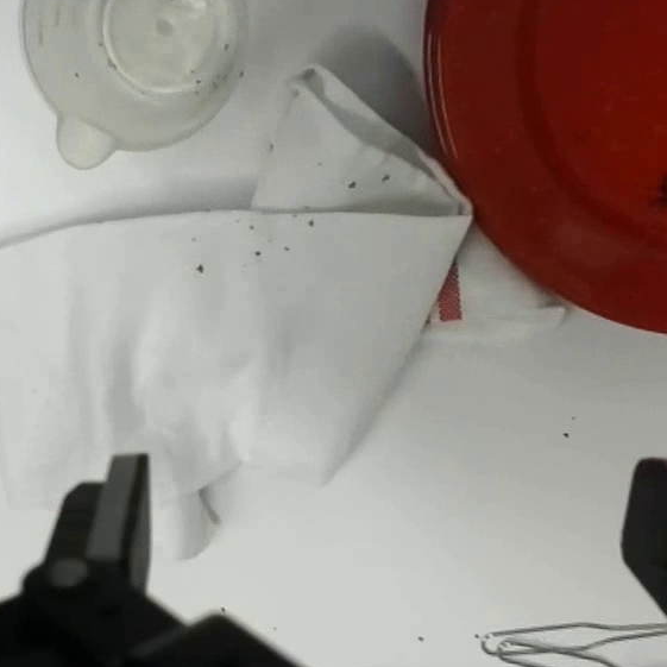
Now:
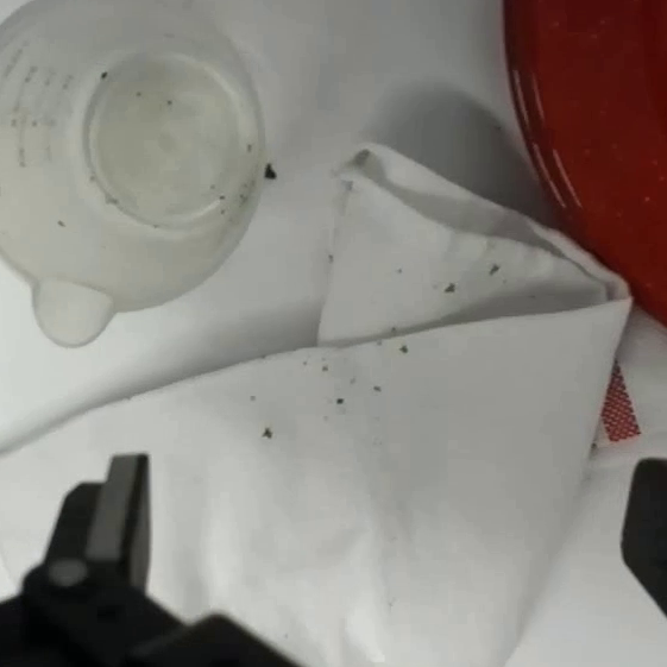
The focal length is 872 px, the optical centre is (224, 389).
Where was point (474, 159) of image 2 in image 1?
[387, 93]
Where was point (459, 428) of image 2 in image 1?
[339, 292]
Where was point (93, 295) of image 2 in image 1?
[98, 133]
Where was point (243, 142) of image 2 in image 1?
[222, 41]
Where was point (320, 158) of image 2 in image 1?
[278, 68]
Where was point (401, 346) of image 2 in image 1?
[309, 221]
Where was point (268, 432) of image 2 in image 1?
[200, 267]
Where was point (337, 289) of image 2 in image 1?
[272, 169]
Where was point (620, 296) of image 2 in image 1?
[465, 214]
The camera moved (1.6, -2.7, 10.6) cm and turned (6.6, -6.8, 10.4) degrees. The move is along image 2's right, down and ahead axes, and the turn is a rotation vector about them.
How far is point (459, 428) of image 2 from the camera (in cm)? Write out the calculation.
In image 1: (339, 292)
Lens distortion: small
Corrected for the turn = (339, 292) rotated by (-6.6, 6.8, -10.4) degrees = (434, 363)
Disparity in y = 363 - 428 = -65 px
Pixels from centre = 363 - 389 = -26 px
Depth = (focal length * move down - pixels from centre * move ahead) / disparity = (872 * (-2.7) - (-26) * 10.6) / (-65) = (-2354.4 - (-275.6)) / (-65) = -2078.8 / (-65) = 32.0 cm
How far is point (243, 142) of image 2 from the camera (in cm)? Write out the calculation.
In image 1: (222, 41)
Lens distortion: small
Corrected for the turn = (222, 41) rotated by (-6.6, 6.8, -10.4) degrees = (272, 148)
Disparity in x = 272 - 243 = 29 px
Pixels from centre = 272 - 224 = 48 px
Depth = (focal length * move right - pixels from centre * move ahead) / disparity = (872 * 1.6 - 48 * 10.6) / 29 = (1395.2 - 508.8) / 29 = 886.4 / 29 = 30.6 cm
